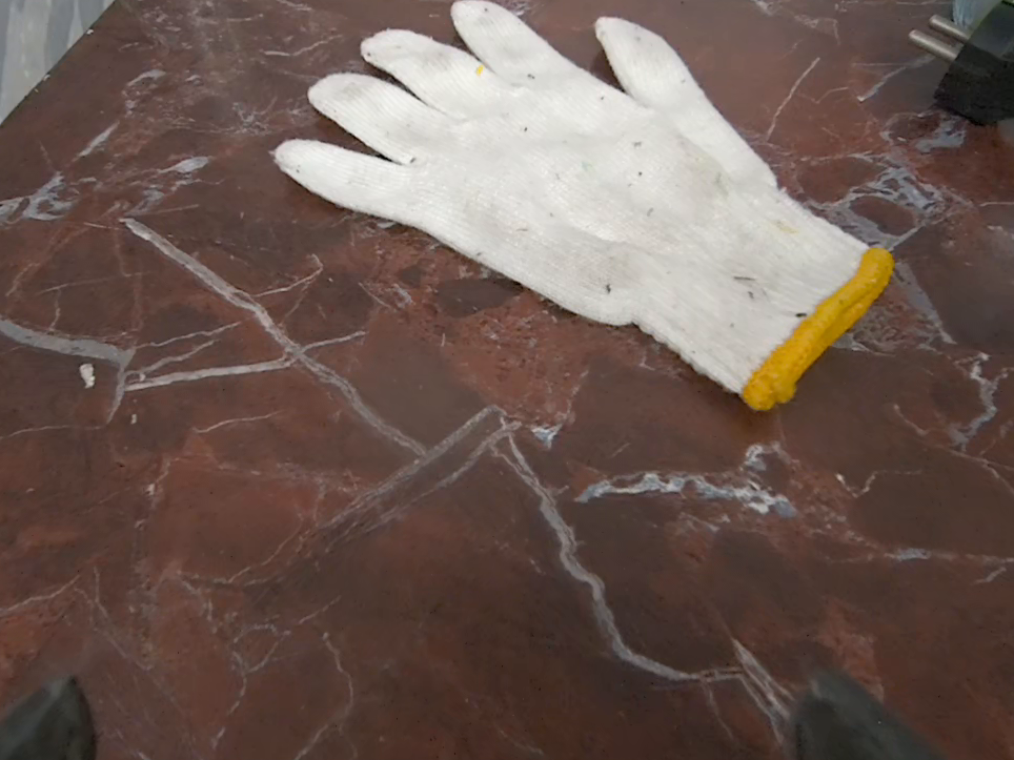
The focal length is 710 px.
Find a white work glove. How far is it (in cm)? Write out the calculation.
Pixel: (603, 192)
Endpoints: (362, 53), (870, 302)
Size in the image = √((870 − 362)² + (302 − 53)²) = 566 px
Real size ≈ 20.8 cm
Depth = focal length × real size / size in the image = 710 × 20.8 / 566 = 26.1 cm
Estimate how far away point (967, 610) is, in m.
0.167
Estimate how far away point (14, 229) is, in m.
0.253
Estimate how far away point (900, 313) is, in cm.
21.9
